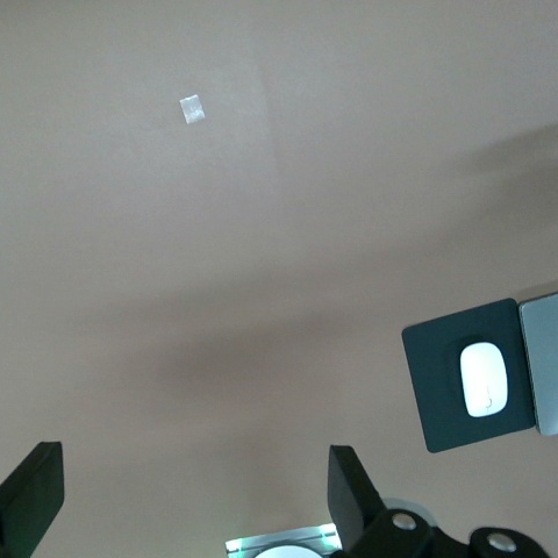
- Does the mouse measure more than 3 centimeters in width? (yes/no)
- Yes
- Moving the small white scrap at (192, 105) toward the mouse: up or down, as seen in the picture?
- Down
- The small white scrap is where the mouse has to end up. Which way does it move, left or right?
- Left
